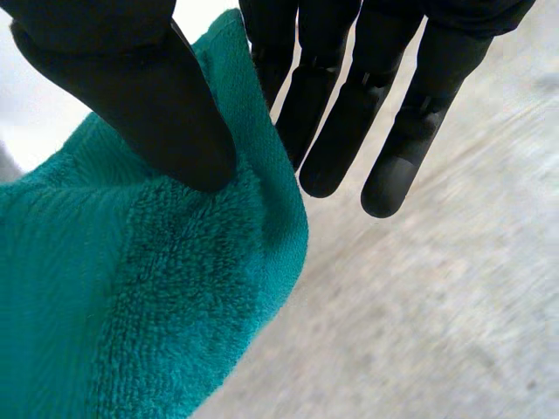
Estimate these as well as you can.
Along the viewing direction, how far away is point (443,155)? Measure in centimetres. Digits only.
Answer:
72.0
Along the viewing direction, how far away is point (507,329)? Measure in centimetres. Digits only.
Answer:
58.1
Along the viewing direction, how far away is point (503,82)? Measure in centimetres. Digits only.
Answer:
74.8
